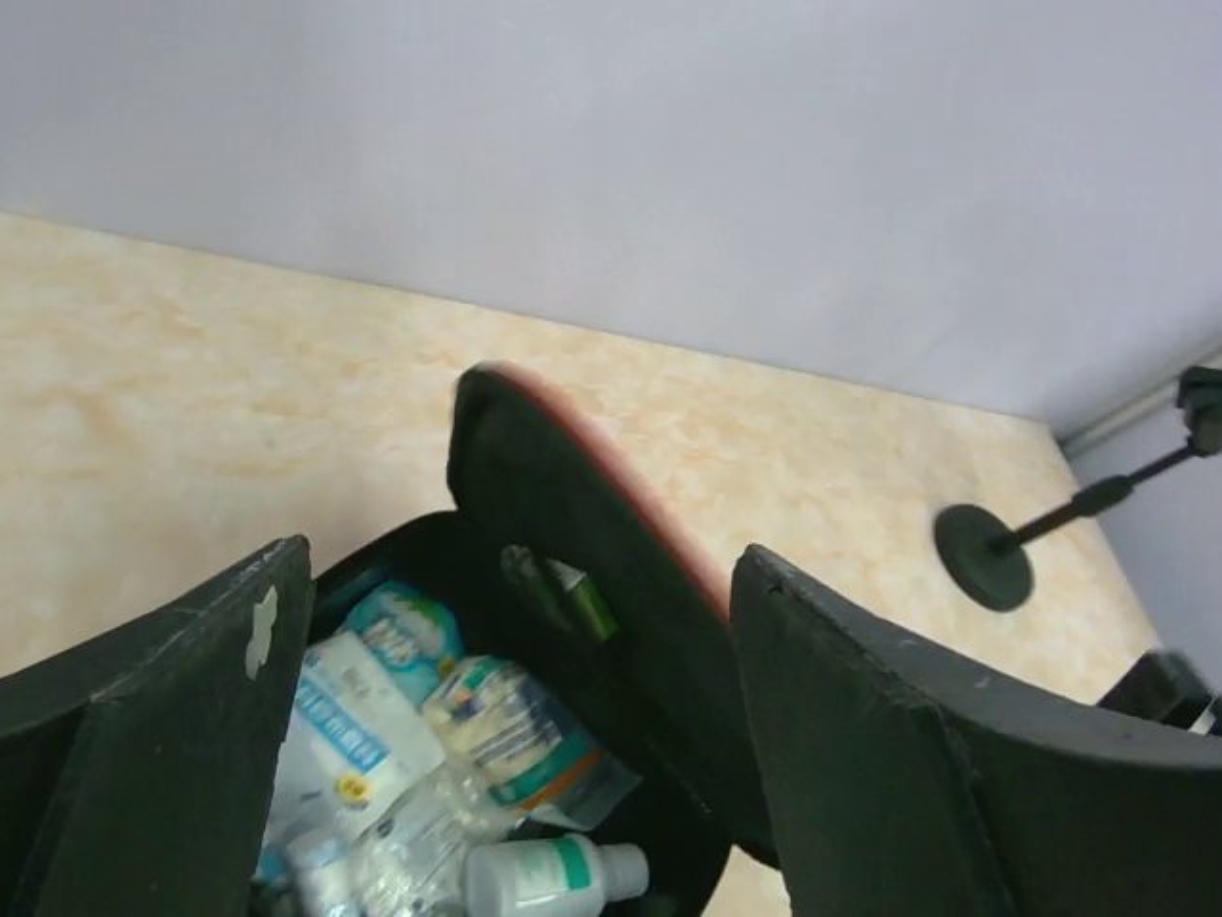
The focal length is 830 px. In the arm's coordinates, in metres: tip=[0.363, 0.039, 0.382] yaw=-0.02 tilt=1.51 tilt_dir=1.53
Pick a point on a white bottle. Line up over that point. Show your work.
White bottle: pixel (552, 877)
Going straight down, the gripper lands at: (262, 891)
Error right in the picture ≈ 0.142 m
Error up in the picture ≈ 0.008 m
Picture right, in the arm's axes = (cos(yaw), sin(yaw)) = (cos(-0.02), sin(-0.02)) = (1.000, -0.020)
Picture up, in the arm's axes = (-sin(yaw), cos(yaw)) = (0.020, 1.000)
Move = error right × picture right + error up × picture up = 0.142 × (1.000, -0.020) + 0.008 × (0.020, 1.000) = (0.142, 0.005) m
New position = tip + move = (0.363, 0.039) + (0.142, 0.005) = (0.505, 0.044) m
Distance to move = √(0.142² + 0.005²) = 0.142 m
Lined up to begin with (within 0.02 m)? 0.142 ≥ 0.02, so no
